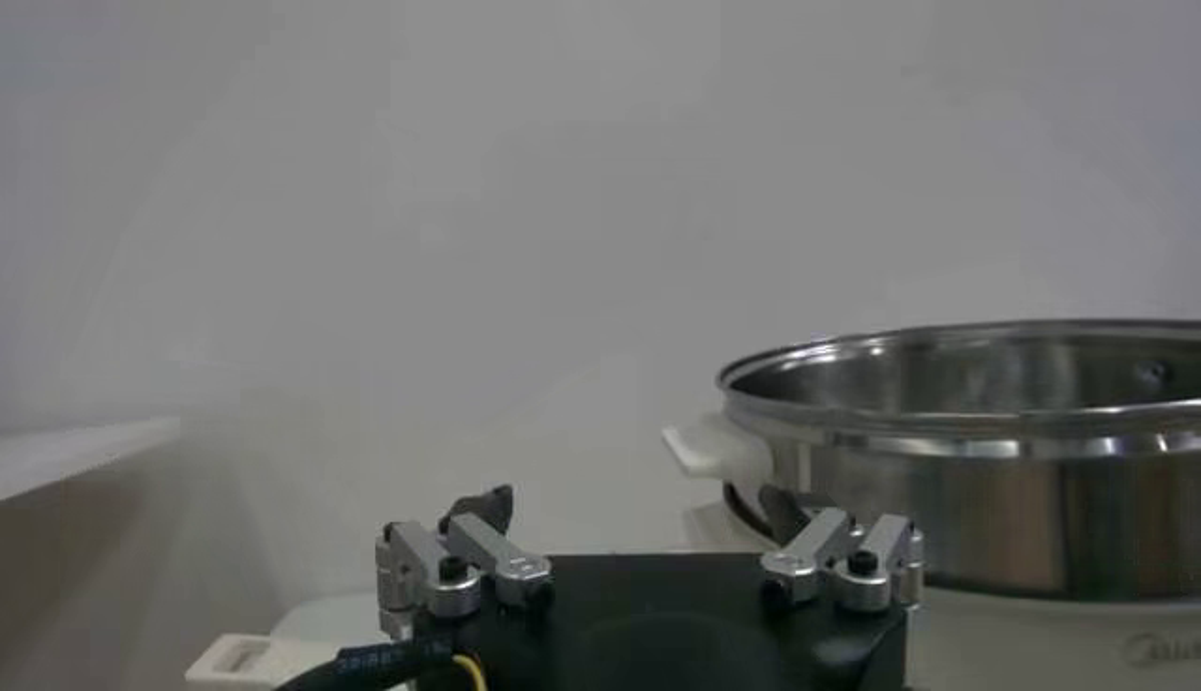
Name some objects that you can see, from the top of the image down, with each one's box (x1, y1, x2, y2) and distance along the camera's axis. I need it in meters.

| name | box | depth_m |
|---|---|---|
| stainless steel pot | [664, 321, 1201, 601] | 0.223 |
| white plastic handle | [661, 413, 771, 483] | 0.325 |

